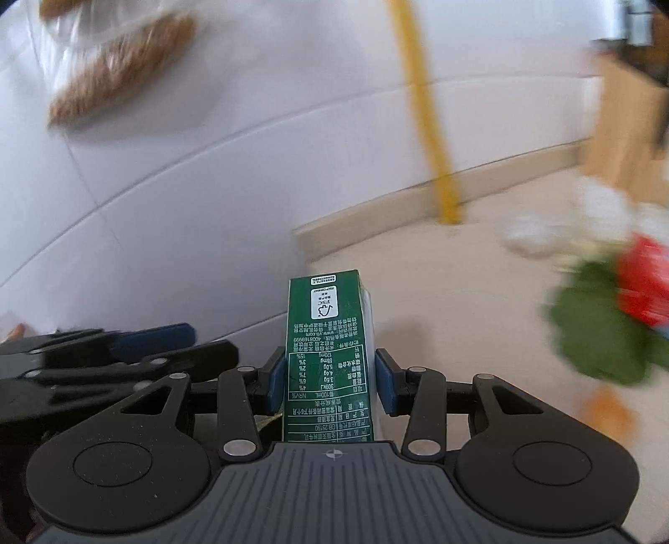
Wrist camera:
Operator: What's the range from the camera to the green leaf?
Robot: 180 mm.
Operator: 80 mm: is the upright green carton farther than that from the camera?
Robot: Yes.
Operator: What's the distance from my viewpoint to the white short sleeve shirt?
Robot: I don't see any white short sleeve shirt in this image.
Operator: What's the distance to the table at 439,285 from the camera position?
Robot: 296 mm.
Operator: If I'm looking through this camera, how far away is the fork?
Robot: I don't see any fork in this image.
